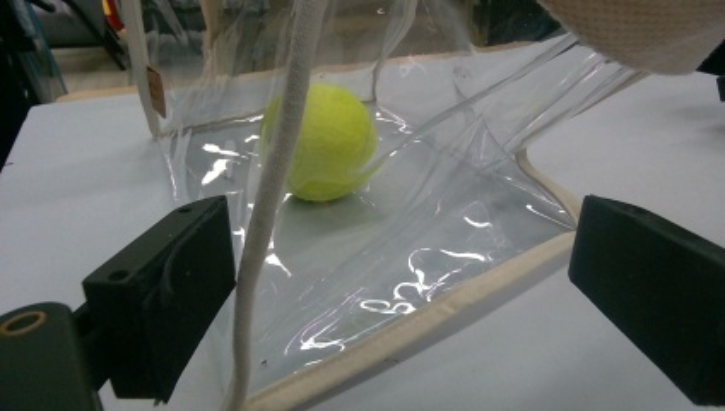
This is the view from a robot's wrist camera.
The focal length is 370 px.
> The cream strap at [276, 190] or the spot at pixel [440, 84]: which one is farther away from the camera?
The spot at pixel [440, 84], by depth.
> how far between the spot at pixel [440, 84] and the cream strap at [276, 190]
Somewhere around 40.5 cm.
> Which is at less depth: the spot at pixel [197, 233] or the spot at pixel [36, 278]?
It's the spot at pixel [197, 233].
> Compared with the spot at pixel [703, 317], is the spot at pixel [141, 232] farther from the camera? True or false?
True.
